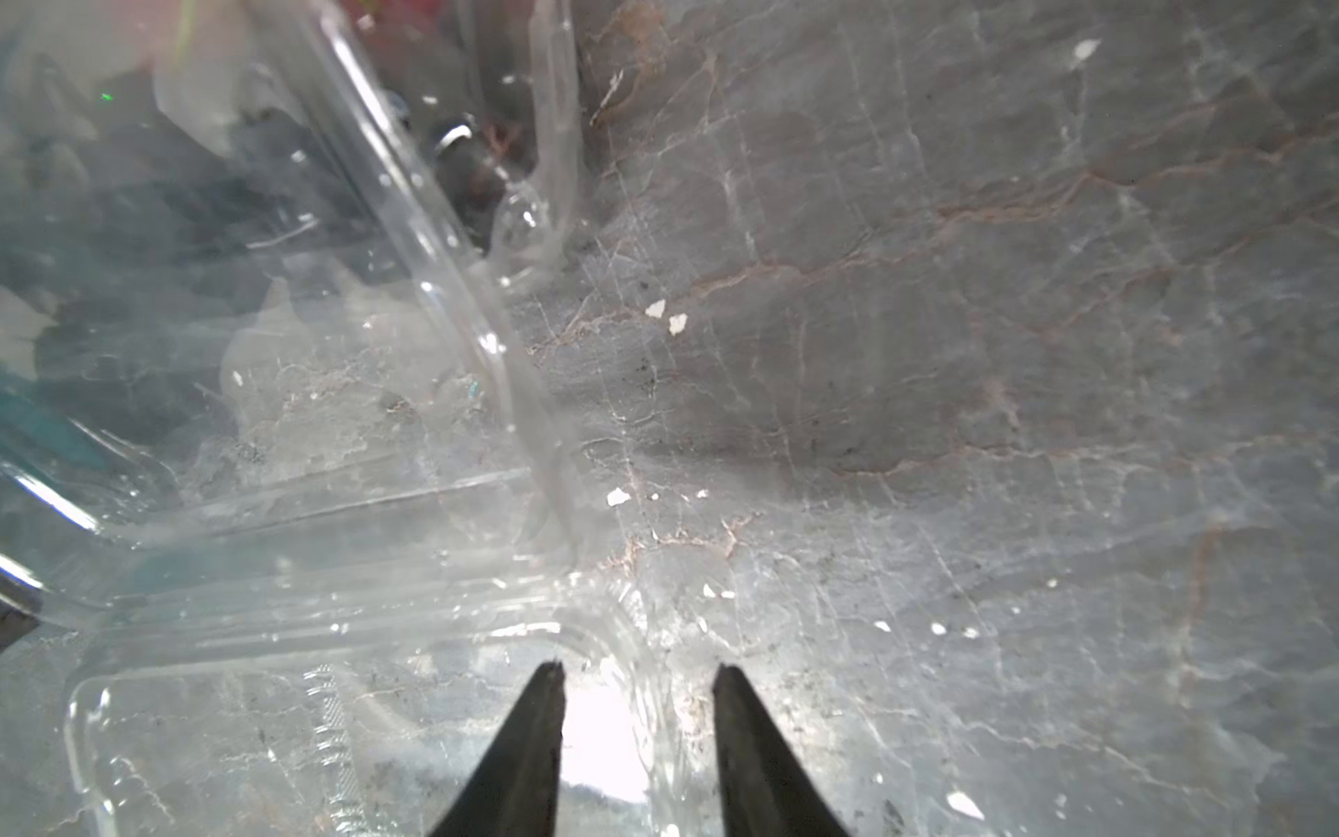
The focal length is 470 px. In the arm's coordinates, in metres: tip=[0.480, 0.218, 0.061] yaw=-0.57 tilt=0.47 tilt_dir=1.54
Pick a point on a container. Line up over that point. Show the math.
Container: at (290, 492)
Going straight down, the gripper lands at: (686, 591)
Error right in the picture: about -0.147 m
Error up in the picture: about 0.018 m
Picture right, in the arm's axes = (cos(yaw), sin(yaw)) = (cos(-0.57), sin(-0.57)) = (0.842, -0.540)
Picture up, in the arm's axes = (-sin(yaw), cos(yaw)) = (0.540, 0.842)
Move = error right * picture right + error up * picture up = -0.147 * (0.842, -0.540) + 0.018 * (0.540, 0.842) = (-0.114, 0.095) m
Target = tip + move = (0.480, 0.218) + (-0.114, 0.095) = (0.366, 0.313) m
Length of the move = sqrt((-0.114)^2 + 0.095^2) = 0.148 m
Lined up already (within 0.02 m)? 0.148 >= 0.02, so no
